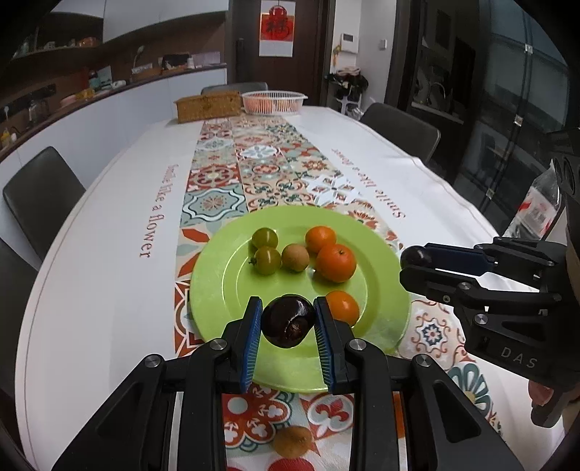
**Question:** Report the depth value at the small tan longan at [294, 257]. I need it in metres. Return JSON.
**Answer:** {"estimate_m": 0.219}

**Question:** Can you tell how far the white slatted basket at [274, 101] is from the camera, in metres? Return JSON.
**Answer:** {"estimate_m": 0.722}

**Question:** Pick the farther one: the woven box at [208, 105] or point [321, 239]. Return JSON.
**Answer:** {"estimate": "woven box at [208, 105]"}

**Question:** Is the lime-green plate at [207, 286] out past 0.4 m from the camera? Return JSON.
**Answer:** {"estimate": false}

**Question:** Could you estimate how far point [218, 141] is from the camera, in metres? Return JSON.
**Answer:** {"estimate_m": 0.523}

